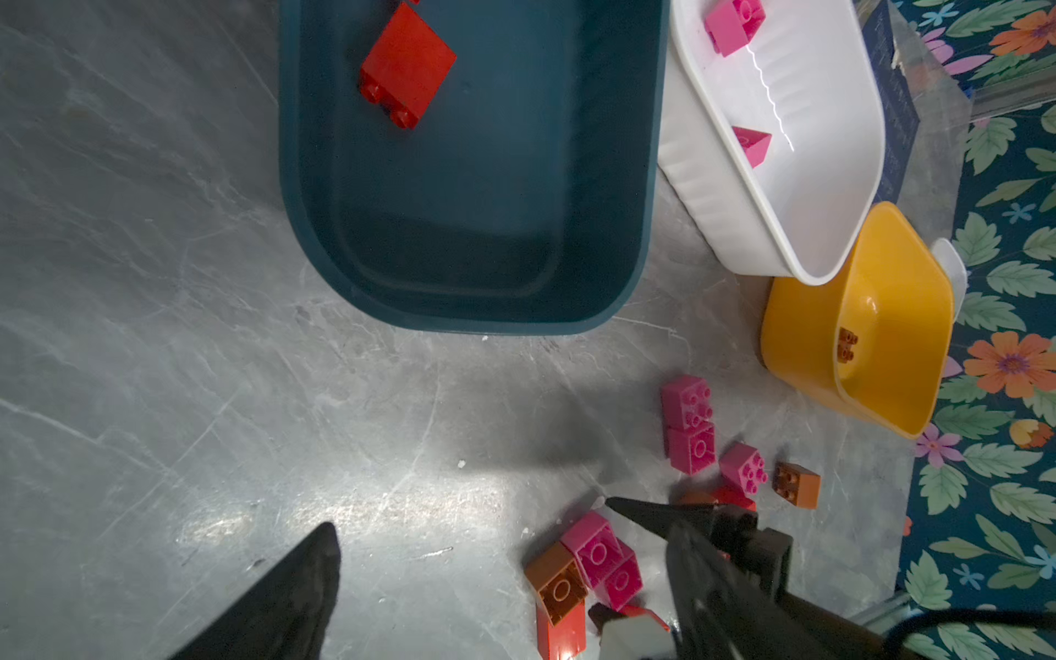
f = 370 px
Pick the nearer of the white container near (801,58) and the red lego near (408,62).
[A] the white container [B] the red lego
B
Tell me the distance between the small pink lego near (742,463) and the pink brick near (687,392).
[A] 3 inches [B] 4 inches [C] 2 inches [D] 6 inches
B
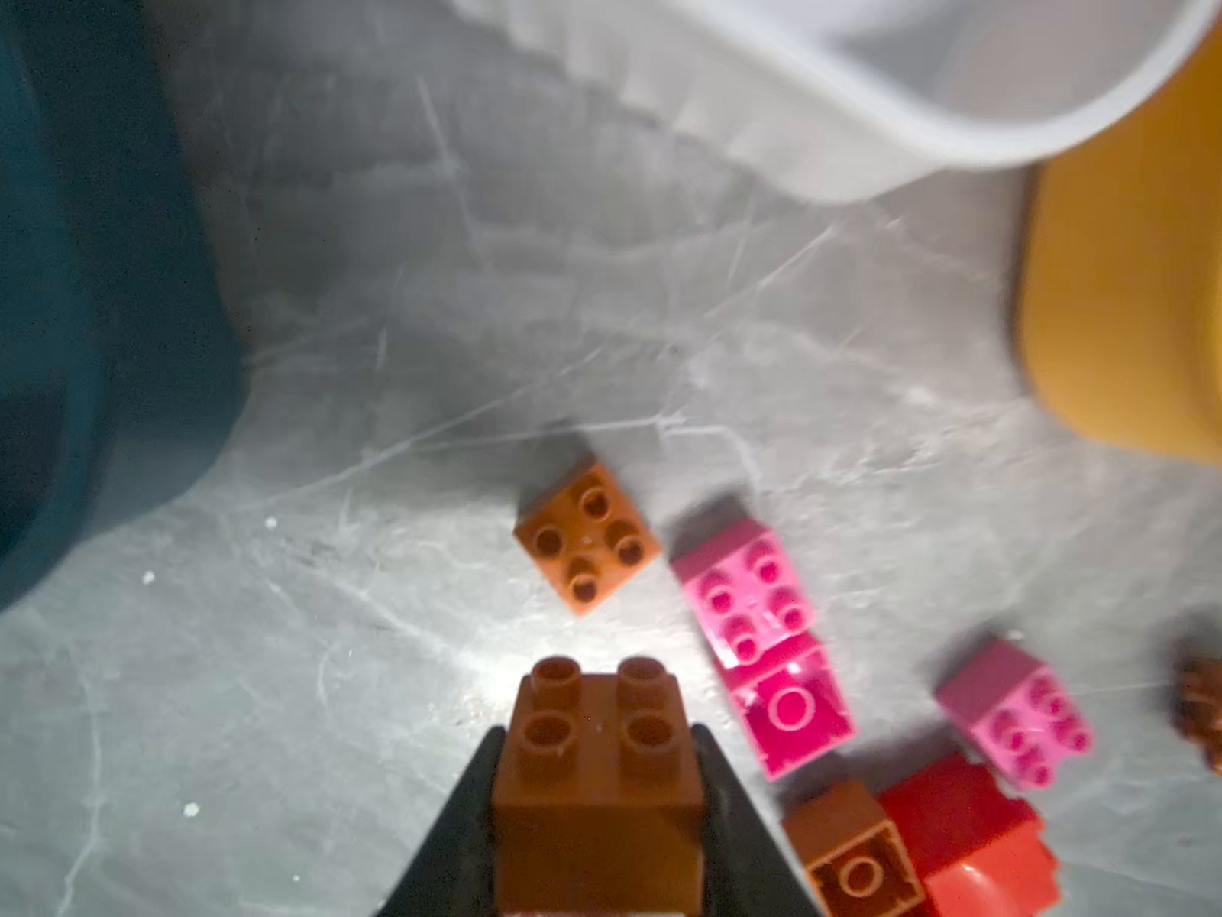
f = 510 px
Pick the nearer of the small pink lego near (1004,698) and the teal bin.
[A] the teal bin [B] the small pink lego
A
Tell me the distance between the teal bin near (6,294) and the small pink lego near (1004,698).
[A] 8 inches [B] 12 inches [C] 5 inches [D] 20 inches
B
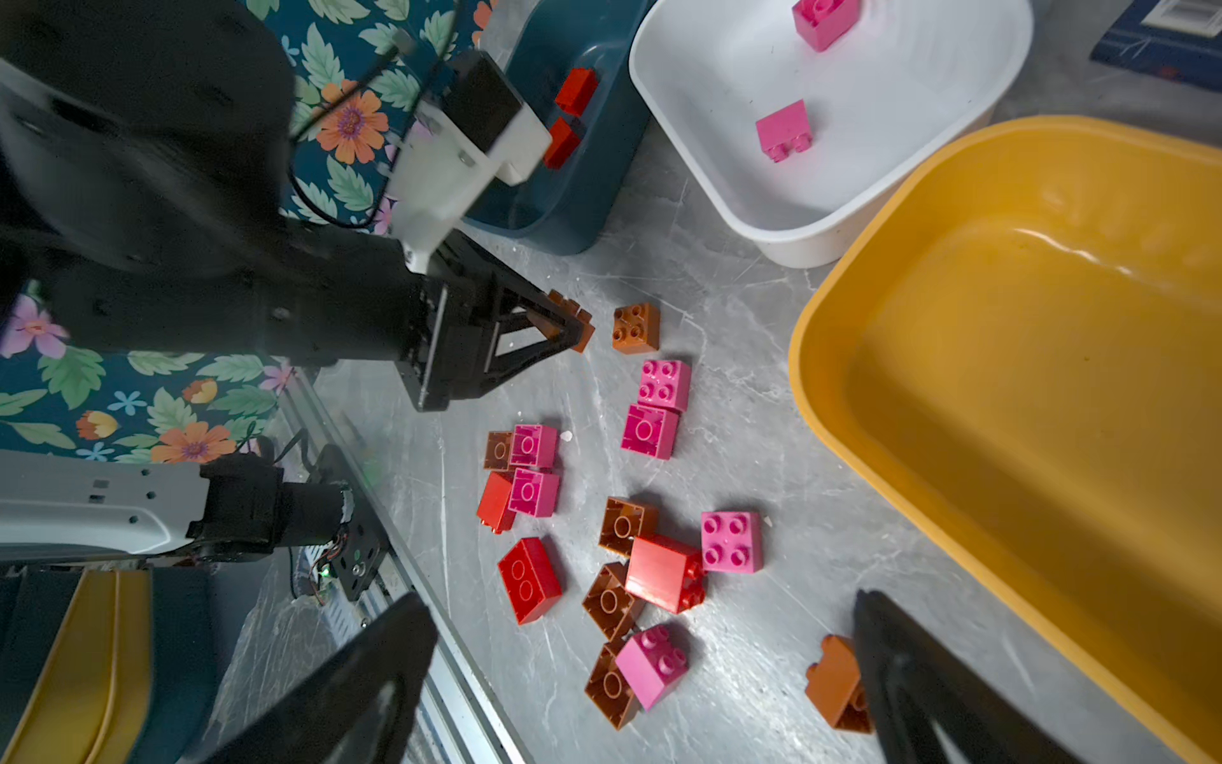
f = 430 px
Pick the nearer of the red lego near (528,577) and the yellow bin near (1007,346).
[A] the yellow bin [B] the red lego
A
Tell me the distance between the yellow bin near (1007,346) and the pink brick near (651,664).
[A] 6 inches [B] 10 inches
B
